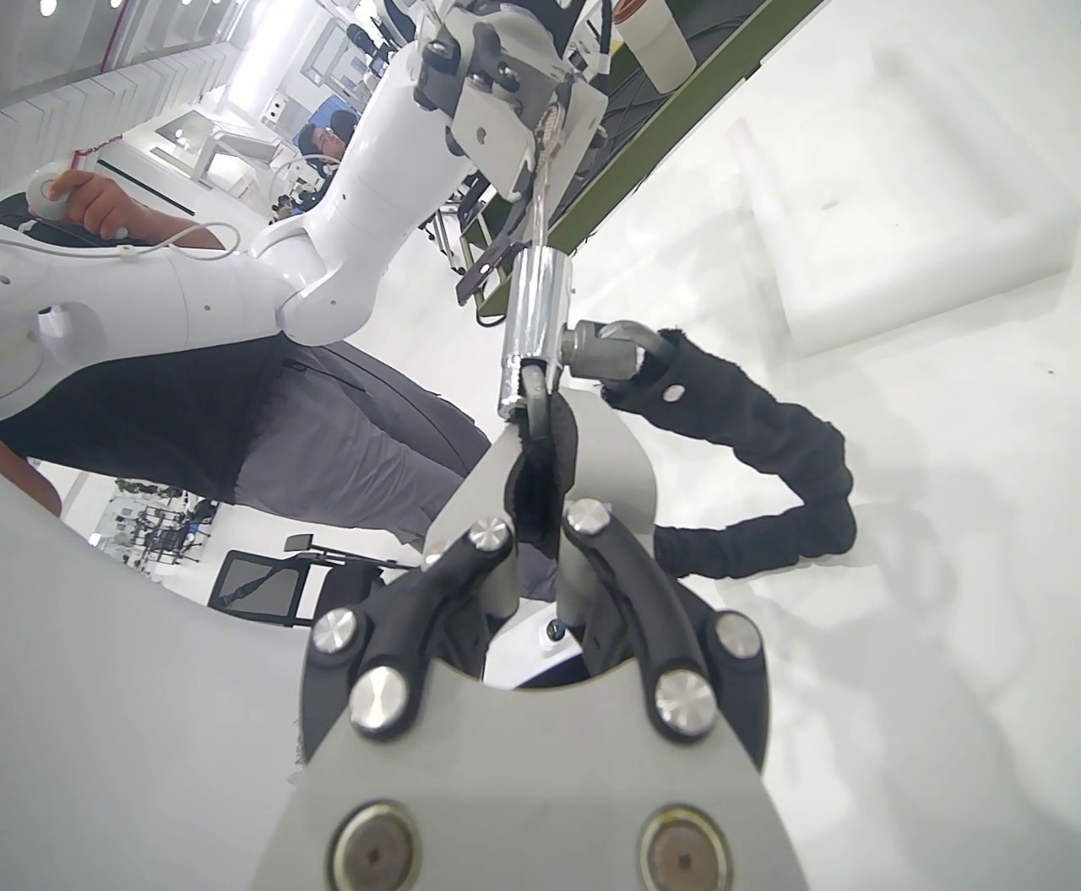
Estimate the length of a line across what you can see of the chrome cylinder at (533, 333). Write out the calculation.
True span ≈ 1.7 cm
Edges: (505, 330), (561, 337)
Span in pixels = sqrt((561 - 505)^2 + (337 - 330)^2) = 56 px
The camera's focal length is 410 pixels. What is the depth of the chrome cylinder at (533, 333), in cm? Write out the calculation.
Distance = focal length * true span / span in pixels = 410 * 1.7 / 56 = 12.4 cm
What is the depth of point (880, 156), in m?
0.30
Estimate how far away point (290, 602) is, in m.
1.57
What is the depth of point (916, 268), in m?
0.23
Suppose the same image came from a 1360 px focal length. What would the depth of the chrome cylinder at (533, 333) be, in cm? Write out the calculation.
Distance = focal length * true span / span in pixels = 1360 * 1.7 / 56 = 41.3 cm
